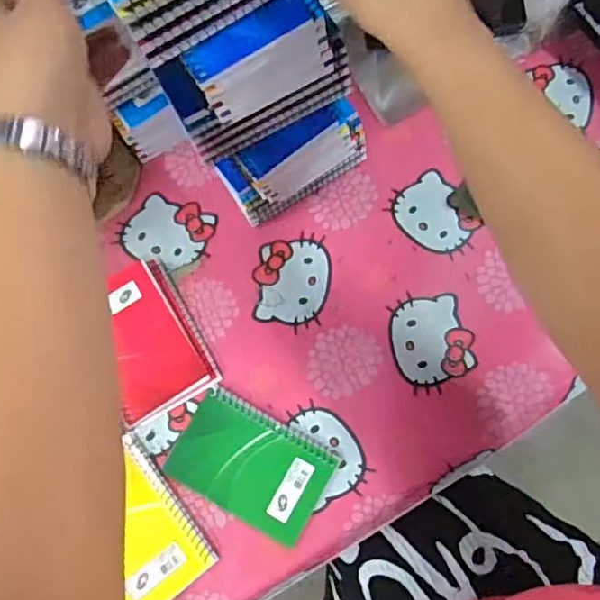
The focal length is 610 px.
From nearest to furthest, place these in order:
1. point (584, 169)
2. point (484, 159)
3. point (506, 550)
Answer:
point (584, 169)
point (484, 159)
point (506, 550)

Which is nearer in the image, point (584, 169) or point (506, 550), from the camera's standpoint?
point (584, 169)

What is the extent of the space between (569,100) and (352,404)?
0.37 meters

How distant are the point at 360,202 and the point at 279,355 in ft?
0.55

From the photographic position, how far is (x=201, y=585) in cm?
51.9

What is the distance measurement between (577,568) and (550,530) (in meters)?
0.04

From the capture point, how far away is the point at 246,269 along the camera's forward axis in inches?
23.13

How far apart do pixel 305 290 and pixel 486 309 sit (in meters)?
0.17

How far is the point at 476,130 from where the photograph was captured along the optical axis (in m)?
0.33

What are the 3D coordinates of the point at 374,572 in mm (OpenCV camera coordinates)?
(72, 252, 569)

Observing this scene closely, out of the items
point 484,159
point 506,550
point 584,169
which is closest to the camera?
point 584,169

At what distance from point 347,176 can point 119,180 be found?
0.729 ft

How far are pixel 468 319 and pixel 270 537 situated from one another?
252 mm

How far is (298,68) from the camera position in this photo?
418 mm

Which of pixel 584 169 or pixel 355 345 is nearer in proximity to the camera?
pixel 584 169

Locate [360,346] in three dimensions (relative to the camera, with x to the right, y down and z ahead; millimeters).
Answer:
(58, 41, 551)

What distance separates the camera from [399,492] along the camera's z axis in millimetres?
518

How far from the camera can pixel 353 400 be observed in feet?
1.77

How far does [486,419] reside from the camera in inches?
20.32

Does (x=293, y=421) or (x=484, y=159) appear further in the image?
(x=293, y=421)

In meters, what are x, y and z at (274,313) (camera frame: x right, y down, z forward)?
(-0.020, 0.011, 0.574)

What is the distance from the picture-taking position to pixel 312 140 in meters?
0.51

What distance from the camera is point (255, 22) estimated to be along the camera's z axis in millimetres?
389
